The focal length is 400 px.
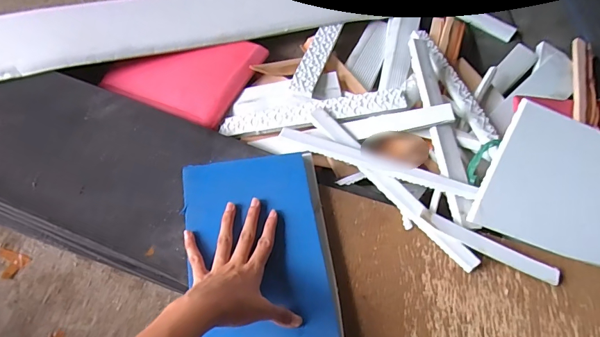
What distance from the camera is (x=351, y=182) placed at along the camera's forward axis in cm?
53.3

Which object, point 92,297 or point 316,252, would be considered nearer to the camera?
point 316,252

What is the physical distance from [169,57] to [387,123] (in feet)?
1.190

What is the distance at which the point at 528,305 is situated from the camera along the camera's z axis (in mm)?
455

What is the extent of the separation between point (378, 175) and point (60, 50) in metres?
0.513

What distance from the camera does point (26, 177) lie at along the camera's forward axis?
19.88 inches

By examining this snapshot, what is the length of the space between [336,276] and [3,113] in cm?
50.8

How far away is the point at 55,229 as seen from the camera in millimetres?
482

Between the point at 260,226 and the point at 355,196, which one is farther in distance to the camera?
the point at 355,196

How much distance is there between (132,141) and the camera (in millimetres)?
545

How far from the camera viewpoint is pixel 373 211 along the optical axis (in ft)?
1.664

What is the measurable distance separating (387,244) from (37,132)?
0.485m

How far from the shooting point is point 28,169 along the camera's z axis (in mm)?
509

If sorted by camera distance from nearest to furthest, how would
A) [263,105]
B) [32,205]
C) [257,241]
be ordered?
1. [257,241]
2. [32,205]
3. [263,105]

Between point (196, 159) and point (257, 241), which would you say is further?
point (196, 159)

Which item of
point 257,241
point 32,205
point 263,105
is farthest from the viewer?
point 263,105

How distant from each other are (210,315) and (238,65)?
0.416 metres

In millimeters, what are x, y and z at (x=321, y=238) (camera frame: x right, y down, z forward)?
(26, 82, 470)

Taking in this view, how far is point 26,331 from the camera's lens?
0.483 metres

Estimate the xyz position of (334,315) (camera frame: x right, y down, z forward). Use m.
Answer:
(0.037, 0.157, 0.426)

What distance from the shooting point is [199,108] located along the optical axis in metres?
0.587

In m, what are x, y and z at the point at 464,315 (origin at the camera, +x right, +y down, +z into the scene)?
(0.186, 0.167, 0.449)

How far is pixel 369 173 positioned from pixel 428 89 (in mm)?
153
